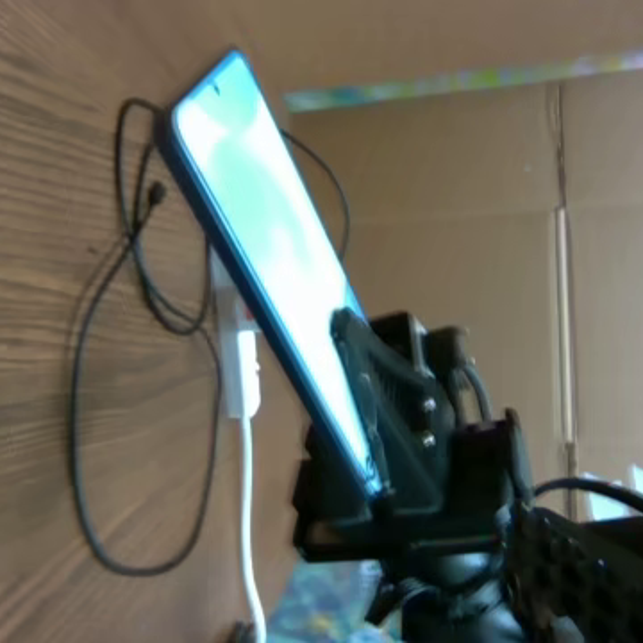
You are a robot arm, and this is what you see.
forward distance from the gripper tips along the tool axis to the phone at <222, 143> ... 0.103 m.
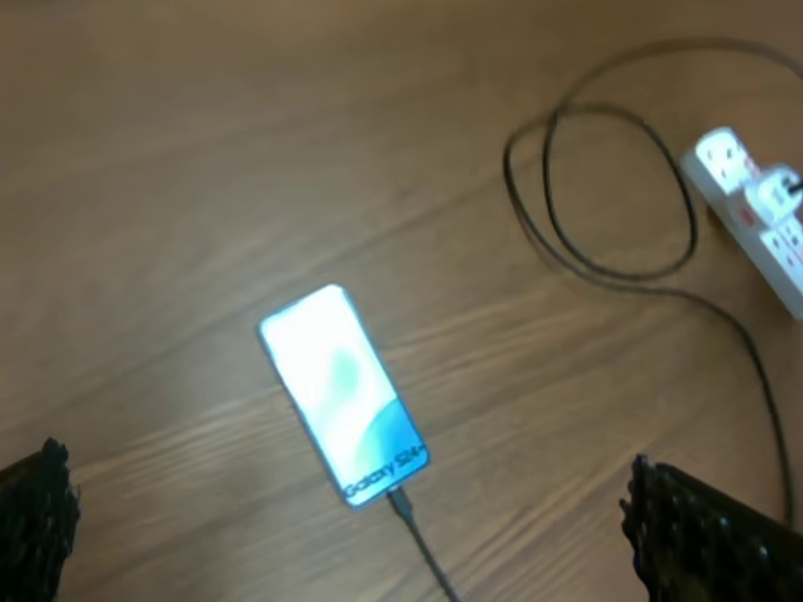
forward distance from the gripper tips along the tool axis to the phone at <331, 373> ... 0.311 m.
